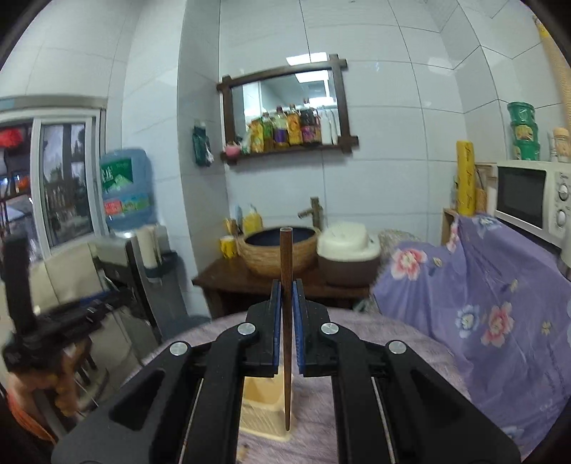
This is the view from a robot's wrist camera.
camera proximity point <227, 376> vs the dark wooden chopstick located at <286, 257>: point <227, 376>
nearest to cam (point <102, 242>|point <216, 225>): point <102, 242>
point <305, 230> observed depth: 1.089 meters
camera-to-point <231, 298> distance: 1.051 meters
est. distance the dark wooden chopstick located at <286, 257> to point <431, 205>: 1.218 meters
